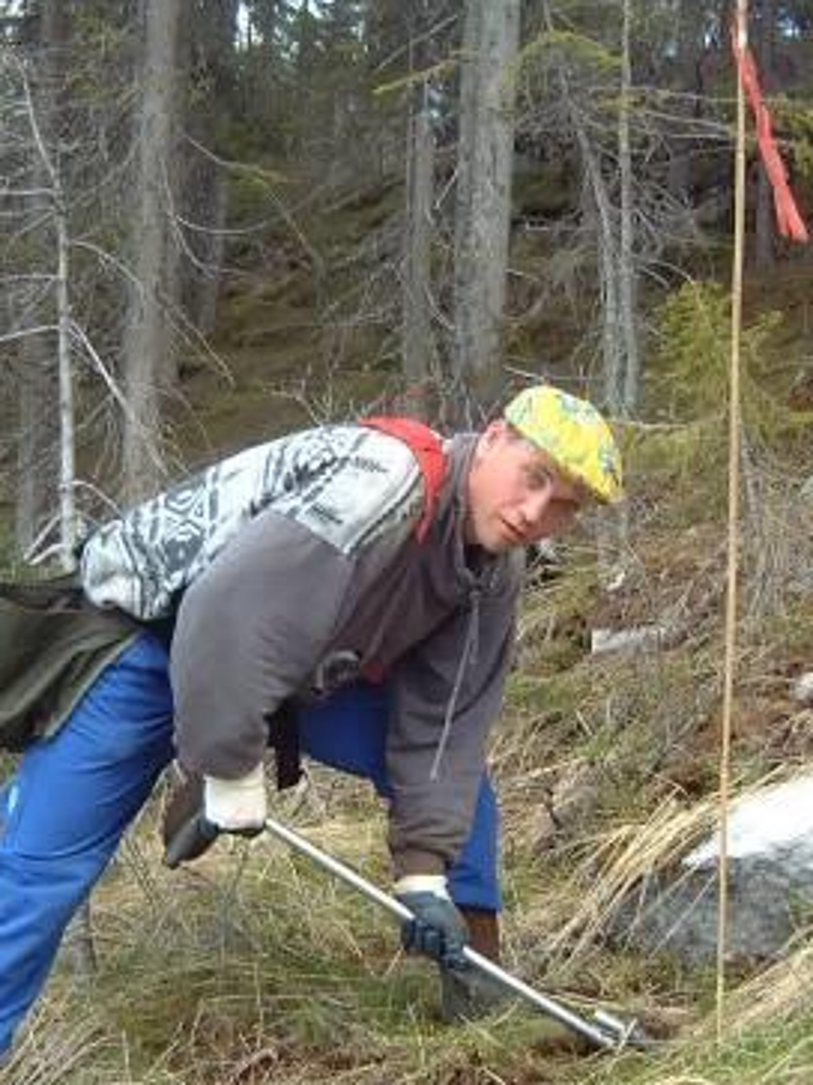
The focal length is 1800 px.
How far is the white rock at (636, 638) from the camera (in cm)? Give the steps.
Opposite edges: (590, 642), (672, 636)
Physical span ≈ 30.1 cm
Span in the image = √((672 - 590)² + (642 - 636)²) = 82 px
Distance from the camera = focal length · physical span / span in the image = 1800 · 30.1 / 82 = 660.7 cm
